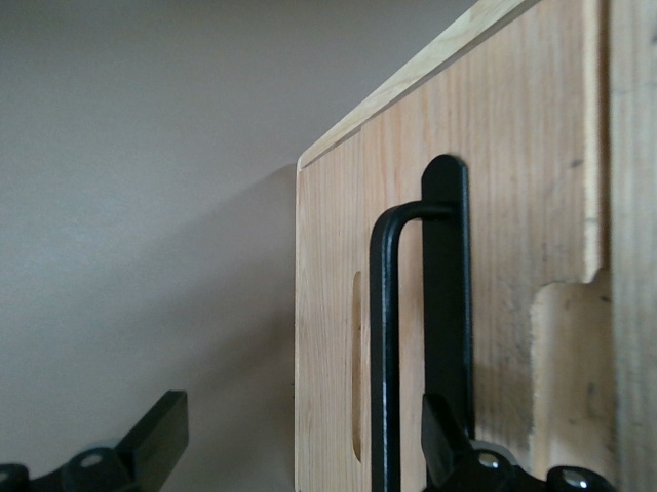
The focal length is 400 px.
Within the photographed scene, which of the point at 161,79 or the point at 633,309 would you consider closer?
the point at 633,309

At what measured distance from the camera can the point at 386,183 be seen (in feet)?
0.76

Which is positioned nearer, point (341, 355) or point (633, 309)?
point (633, 309)

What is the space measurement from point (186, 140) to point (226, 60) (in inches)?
3.49

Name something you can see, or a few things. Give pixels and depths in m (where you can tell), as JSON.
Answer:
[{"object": "top drawer", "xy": [481, 236], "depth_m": 0.159}, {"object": "wire bar", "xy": [383, 350]}, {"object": "bare table", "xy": [144, 205], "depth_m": 0.351}]

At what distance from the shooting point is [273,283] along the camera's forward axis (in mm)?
392

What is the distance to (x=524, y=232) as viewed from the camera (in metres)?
0.14

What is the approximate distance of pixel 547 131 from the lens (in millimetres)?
132

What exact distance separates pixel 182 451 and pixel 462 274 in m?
0.13

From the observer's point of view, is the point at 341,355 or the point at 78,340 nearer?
the point at 341,355

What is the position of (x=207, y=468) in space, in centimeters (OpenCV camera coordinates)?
(-11.4, 20.0, 36.4)

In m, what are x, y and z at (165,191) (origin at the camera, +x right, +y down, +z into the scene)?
(-0.149, -0.054, 0.358)

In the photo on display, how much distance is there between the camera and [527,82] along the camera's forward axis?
14.1cm

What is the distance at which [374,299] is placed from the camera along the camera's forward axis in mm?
167

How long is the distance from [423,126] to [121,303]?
0.29m

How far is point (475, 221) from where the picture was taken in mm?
163

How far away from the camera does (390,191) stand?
0.23 meters

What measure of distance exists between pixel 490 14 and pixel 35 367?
15.40 inches
